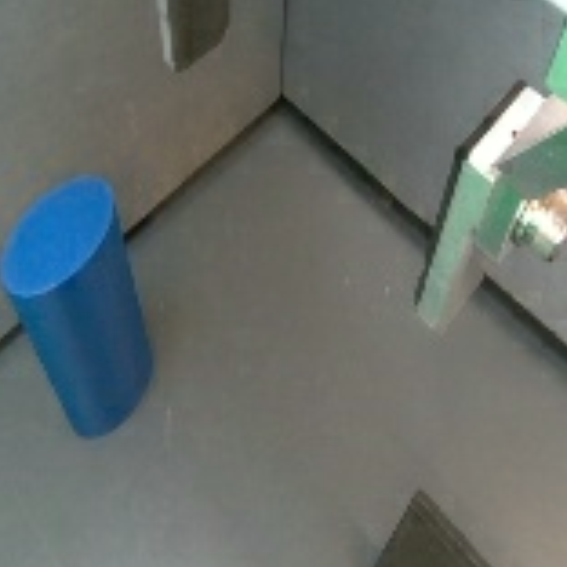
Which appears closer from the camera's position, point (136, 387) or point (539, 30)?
point (136, 387)

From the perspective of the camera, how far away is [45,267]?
225 millimetres

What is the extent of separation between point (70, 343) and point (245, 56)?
211mm

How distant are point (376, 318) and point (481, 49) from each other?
13.7 centimetres

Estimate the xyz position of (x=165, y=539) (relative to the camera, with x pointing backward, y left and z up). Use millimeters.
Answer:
(-277, 57, -93)

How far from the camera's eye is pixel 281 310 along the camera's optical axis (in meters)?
0.34

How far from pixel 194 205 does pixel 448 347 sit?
17.2cm

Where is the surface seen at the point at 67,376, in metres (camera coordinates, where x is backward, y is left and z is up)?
(-0.259, 0.099, -0.032)

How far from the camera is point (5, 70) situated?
309 mm

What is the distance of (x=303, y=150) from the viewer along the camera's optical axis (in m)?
0.40

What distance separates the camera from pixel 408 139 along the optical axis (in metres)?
0.36

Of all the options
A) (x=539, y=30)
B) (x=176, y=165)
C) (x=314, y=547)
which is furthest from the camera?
(x=176, y=165)

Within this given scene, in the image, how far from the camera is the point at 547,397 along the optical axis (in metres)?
0.32

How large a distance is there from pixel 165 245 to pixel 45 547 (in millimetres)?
147

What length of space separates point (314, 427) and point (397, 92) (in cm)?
17.1

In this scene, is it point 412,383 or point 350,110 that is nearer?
point 412,383

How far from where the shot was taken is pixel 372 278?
1.144ft

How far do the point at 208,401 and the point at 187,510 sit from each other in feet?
0.15

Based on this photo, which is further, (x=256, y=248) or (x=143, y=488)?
(x=256, y=248)

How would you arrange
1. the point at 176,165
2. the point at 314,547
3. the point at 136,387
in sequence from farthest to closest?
the point at 176,165 > the point at 136,387 > the point at 314,547

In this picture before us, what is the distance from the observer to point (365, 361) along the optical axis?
1.061ft

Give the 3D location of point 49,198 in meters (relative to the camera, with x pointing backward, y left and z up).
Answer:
(-0.241, 0.101, 0.028)

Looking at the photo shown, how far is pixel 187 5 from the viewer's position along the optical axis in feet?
0.47
